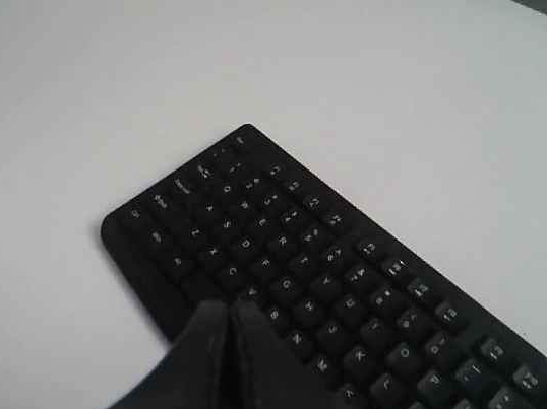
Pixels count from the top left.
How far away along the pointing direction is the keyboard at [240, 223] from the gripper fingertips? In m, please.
0.208 metres
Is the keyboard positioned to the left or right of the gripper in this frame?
right
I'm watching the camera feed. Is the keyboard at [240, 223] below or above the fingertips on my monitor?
above
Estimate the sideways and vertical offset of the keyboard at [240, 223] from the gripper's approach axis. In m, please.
0.014 metres right, 0.041 metres down
